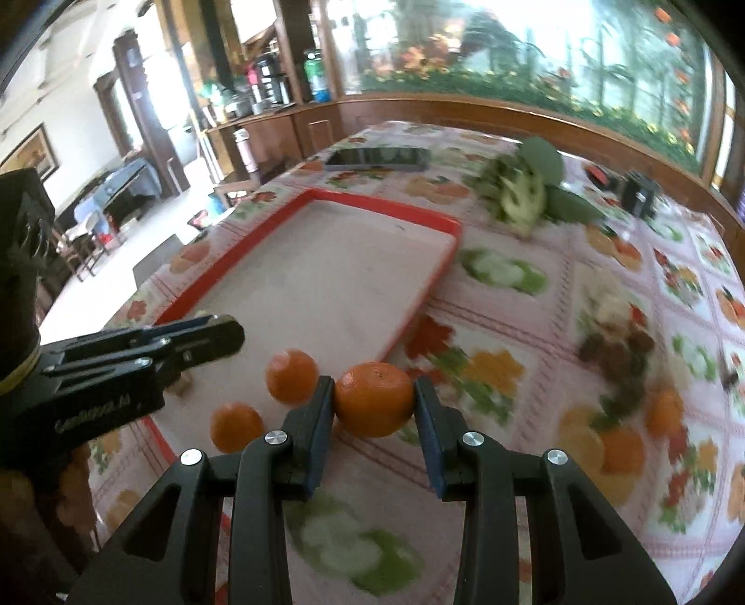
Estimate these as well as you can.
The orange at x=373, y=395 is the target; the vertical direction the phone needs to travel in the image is down.
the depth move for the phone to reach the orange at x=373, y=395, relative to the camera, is closer
